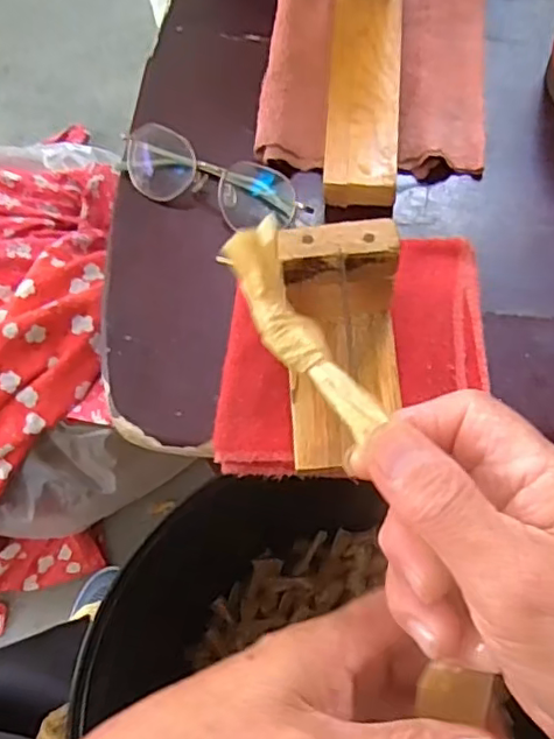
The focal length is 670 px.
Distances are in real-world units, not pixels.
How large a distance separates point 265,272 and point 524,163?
286 millimetres

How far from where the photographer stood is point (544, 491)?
0.20m

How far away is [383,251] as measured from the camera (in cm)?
32.9

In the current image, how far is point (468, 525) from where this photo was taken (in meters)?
0.19

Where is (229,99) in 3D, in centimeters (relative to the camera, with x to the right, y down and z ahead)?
(-3.1, -18.5, 48.2)

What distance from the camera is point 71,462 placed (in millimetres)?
694

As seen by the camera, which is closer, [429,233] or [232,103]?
[429,233]

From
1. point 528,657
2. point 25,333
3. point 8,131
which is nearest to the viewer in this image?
point 528,657

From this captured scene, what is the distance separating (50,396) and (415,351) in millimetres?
410

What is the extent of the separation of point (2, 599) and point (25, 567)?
45mm

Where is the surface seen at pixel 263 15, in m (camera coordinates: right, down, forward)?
(-0.009, -0.260, 0.519)

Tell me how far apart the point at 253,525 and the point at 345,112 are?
361 millimetres

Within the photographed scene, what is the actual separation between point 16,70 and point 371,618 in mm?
1161

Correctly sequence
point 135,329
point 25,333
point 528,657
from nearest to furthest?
point 528,657 < point 135,329 < point 25,333

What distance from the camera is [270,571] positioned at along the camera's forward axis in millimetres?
610

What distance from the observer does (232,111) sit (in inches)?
18.70

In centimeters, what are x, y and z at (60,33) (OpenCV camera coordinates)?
(-34.9, -54.4, 117.0)

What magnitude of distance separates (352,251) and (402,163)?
5.66 inches

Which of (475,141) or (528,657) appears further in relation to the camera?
(475,141)

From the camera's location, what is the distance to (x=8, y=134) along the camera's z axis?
1.09 m

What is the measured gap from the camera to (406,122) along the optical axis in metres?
0.45

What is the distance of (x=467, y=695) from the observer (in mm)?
240
